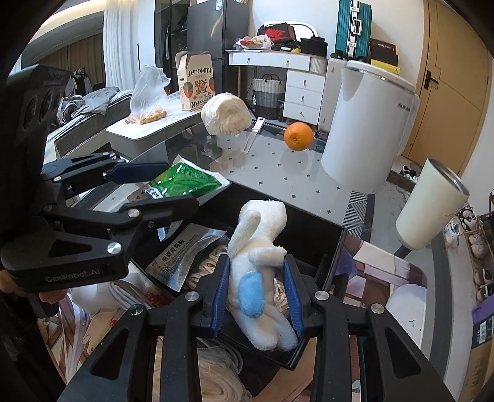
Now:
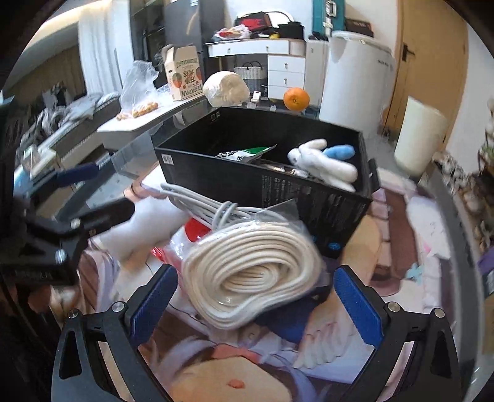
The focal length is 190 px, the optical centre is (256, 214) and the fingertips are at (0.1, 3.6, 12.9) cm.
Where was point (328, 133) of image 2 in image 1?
[300, 225]
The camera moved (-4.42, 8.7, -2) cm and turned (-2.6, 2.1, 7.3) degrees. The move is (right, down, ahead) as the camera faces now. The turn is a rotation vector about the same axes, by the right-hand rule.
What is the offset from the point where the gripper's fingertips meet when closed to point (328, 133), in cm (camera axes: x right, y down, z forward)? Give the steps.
In image 1: (300, 225)
Lens distortion: too large to triangulate
Depth ≈ 18.9 cm
Right of the camera ≈ 8.2 cm
Down from the camera ≈ -9.1 cm
Offset = (right, down, depth) - fingertips = (8.2, -9.1, 18.9) - (0.1, 3.6, 12.9) = (8.1, -12.7, 6.0) cm
Between the fingers? no
